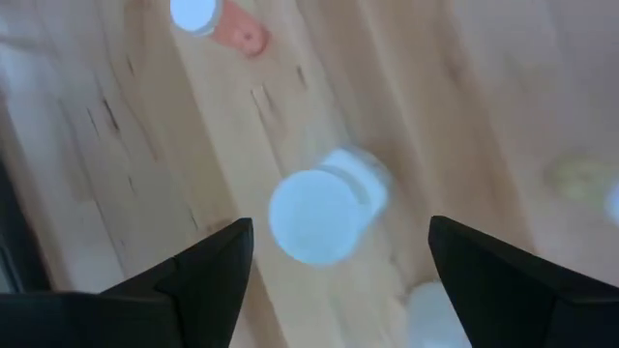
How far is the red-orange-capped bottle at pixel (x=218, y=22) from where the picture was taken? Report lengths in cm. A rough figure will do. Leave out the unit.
16
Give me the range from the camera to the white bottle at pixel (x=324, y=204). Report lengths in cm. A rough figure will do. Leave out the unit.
12
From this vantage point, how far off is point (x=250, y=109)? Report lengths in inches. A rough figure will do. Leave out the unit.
9
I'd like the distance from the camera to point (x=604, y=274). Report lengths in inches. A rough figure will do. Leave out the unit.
7
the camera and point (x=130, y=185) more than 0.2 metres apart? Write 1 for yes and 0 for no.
1
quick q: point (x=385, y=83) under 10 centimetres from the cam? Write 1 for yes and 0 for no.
0
